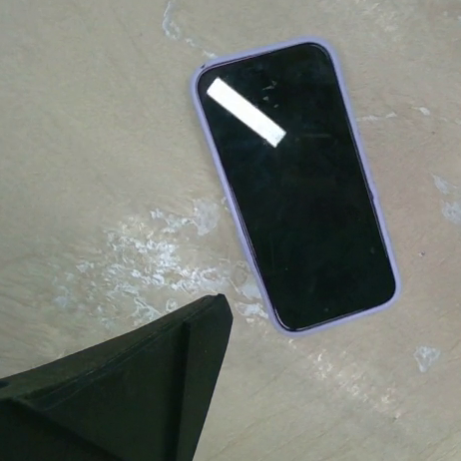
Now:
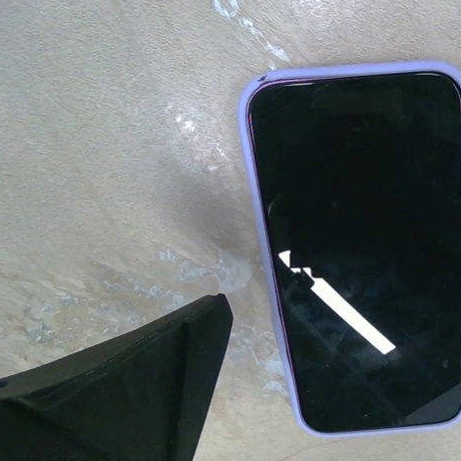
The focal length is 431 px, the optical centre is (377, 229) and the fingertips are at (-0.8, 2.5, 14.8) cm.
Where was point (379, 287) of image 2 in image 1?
[308, 200]
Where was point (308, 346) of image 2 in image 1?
[270, 257]
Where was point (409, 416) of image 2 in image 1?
[358, 302]
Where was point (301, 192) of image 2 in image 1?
[242, 137]
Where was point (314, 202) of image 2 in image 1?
[252, 143]
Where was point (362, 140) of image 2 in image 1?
[273, 94]
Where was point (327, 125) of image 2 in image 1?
[249, 89]
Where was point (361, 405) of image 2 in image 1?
[320, 299]
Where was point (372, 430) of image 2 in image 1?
[334, 319]
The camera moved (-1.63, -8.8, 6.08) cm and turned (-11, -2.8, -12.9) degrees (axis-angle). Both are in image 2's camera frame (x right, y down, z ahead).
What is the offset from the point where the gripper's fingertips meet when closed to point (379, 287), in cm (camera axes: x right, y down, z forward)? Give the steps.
Match in image 1: (308, 200)
Lens distortion: small
Corrected for the turn = (308, 200) rotated by (11, 2.8, 12.9) degrees = (345, 103)
Disparity in y = 103 - 287 = -184 px
Pixels from centre = 103 - 229 = -126 px
Depth = (focal length * move down - pixels from centre * move ahead) / disparity = (431 * (-8.8) - (-126) * 6.08) / (-184) = (-3792.8 - (-766.08)) / (-184) = -3026.72 / (-184) = 16.4 cm
Right of the camera = (x - centre x) * depth / focal length = (379 - 377) * 16.4 / 431 = 0.1 cm
Down from the camera = (y - centre y) * depth / focal length = (287 - 229) * 16.4 / 431 = 2.2 cm
Offset = (right, down, depth) - fingertips = (0.1, 2.2, 16.4) - (-0.8, 2.5, 14.8) = (0.9, -0.3, 1.6) cm
If I closed now, would that point be between the fingertips? maybe
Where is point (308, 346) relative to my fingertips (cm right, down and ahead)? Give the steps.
Match in image 1: (270, 257)
Lens distortion: small
Corrected for the turn = (270, 257) rotated by (11, 2.8, 12.9) degrees = (297, 152)
Disparity in y = 152 - 346 = -194 px
Pixels from centre = 152 - 229 = -77 px
Depth = (focal length * move down - pixels from centre * move ahead) / disparity = (431 * (-8.8) - (-77) * 6.08) / (-194) = (-3792.8 - (-468.16)) / (-194) = -3324.64 / (-194) = 17.1 cm
Right of the camera = (x - centre x) * depth / focal length = (308 - 377) * 17.1 / 431 = -2.7 cm
Down from the camera = (y - centre y) * depth / focal length = (346 - 229) * 17.1 / 431 = 4.6 cm
Offset = (right, down, depth) - fingertips = (-2.7, 4.6, 17.1) - (-0.8, 2.5, 14.8) = (-1.9, 2.1, 2.3) cm
If I closed now, would that point be between the fingertips? no
